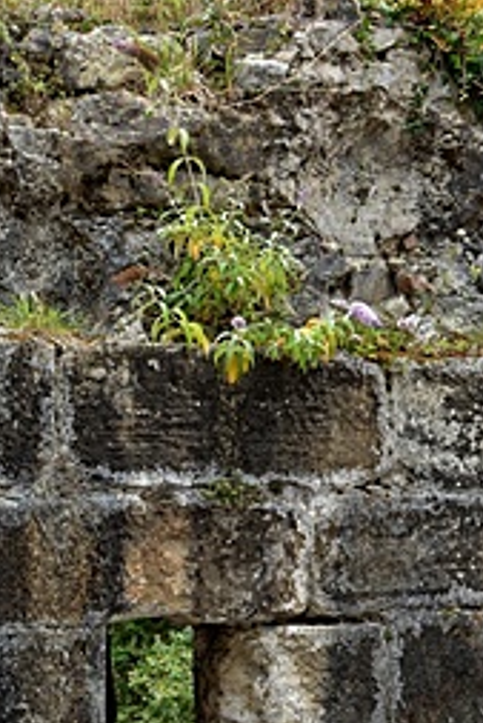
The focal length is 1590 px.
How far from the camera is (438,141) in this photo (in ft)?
17.9

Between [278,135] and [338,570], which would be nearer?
[338,570]

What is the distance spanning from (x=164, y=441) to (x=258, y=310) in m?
0.53

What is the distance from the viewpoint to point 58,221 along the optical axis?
4812mm

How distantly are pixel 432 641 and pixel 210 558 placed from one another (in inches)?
28.8

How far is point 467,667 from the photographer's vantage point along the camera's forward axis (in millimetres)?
4455

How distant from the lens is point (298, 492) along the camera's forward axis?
14.0 ft

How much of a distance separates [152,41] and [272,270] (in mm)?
1145

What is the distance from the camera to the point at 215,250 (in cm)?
453

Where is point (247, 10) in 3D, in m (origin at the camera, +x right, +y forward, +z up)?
(0.02, 5.45, 1.17)

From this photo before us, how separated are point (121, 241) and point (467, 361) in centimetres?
110

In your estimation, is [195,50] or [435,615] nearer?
[435,615]

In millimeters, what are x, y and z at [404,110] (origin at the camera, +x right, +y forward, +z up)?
(543, 5436, 836)

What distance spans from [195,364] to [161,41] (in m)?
1.46

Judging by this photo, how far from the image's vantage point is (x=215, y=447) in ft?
13.7

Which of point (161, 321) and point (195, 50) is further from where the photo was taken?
point (195, 50)

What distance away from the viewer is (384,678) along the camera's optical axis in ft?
14.2

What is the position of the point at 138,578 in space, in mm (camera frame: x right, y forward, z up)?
(-263, 4031, -555)

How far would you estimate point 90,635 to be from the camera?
3952mm

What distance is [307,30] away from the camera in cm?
538

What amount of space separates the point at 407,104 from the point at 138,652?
160 inches
